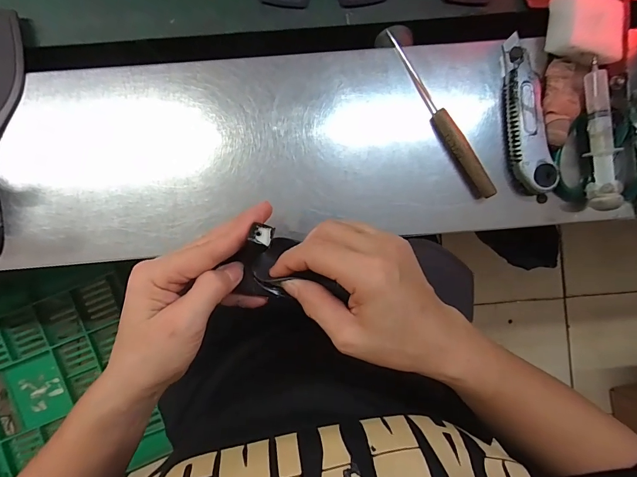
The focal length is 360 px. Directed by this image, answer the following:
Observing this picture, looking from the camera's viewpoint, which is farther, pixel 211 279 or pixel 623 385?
pixel 623 385

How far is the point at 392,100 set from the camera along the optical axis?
0.371 metres

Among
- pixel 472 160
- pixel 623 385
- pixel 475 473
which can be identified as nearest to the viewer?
pixel 475 473

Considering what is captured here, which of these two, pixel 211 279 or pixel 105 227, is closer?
pixel 211 279

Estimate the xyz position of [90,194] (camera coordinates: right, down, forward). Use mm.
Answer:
(-230, -44, 358)

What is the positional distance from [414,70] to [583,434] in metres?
0.351

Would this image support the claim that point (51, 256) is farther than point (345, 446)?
Yes

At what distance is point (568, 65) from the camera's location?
36.1 cm

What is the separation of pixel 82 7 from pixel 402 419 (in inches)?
19.82

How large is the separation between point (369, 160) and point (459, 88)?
124mm

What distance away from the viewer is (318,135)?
0.365 meters

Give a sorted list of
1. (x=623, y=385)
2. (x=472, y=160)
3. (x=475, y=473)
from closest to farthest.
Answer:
(x=475, y=473) < (x=472, y=160) < (x=623, y=385)

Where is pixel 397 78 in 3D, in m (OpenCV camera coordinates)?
(0.083, -0.168, 0.371)

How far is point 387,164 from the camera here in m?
0.366

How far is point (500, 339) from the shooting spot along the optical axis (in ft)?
4.067

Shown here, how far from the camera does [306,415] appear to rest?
23.5 cm

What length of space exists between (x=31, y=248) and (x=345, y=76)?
36.4 cm

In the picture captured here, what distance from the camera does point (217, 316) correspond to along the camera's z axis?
40.1 centimetres

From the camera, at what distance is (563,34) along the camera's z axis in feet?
1.138

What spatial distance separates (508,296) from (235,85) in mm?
1146

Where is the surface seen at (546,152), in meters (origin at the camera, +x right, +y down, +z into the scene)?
(0.227, -0.085, 0.353)

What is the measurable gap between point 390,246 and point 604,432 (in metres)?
0.218

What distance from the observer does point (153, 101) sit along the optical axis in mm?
364
